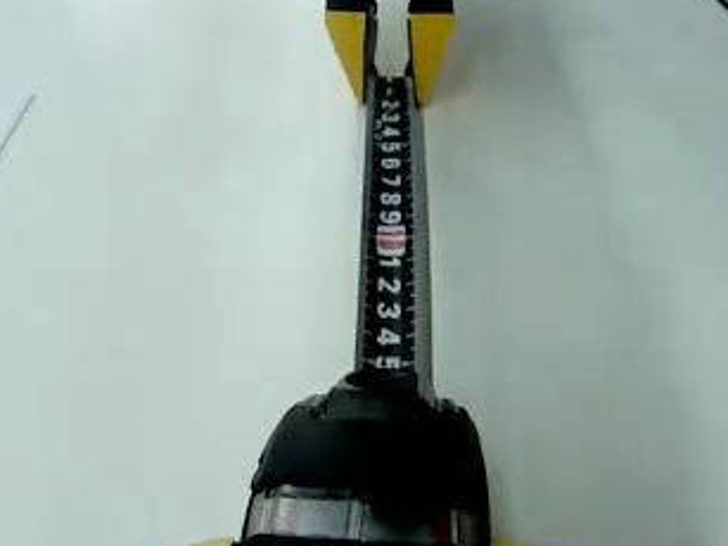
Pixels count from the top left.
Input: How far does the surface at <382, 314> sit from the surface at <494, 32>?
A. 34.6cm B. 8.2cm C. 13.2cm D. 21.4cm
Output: D. 21.4cm
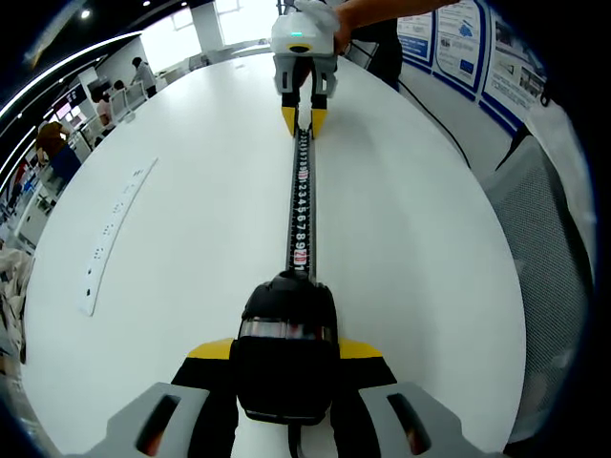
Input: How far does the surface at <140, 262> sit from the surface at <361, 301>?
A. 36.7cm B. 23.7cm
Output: B. 23.7cm
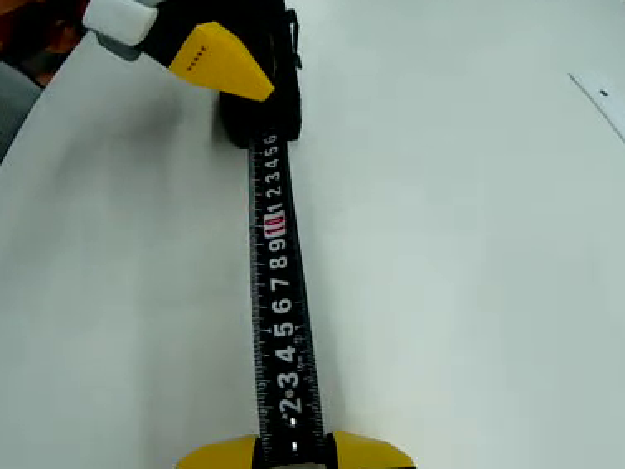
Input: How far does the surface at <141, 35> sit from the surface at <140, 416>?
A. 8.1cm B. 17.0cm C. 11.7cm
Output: B. 17.0cm
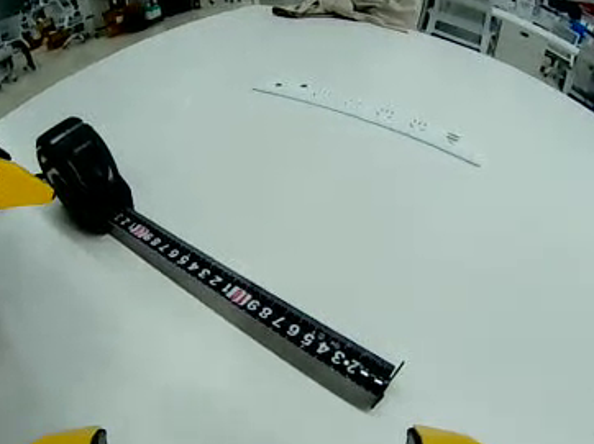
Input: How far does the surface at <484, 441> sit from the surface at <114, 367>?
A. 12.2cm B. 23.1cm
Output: B. 23.1cm
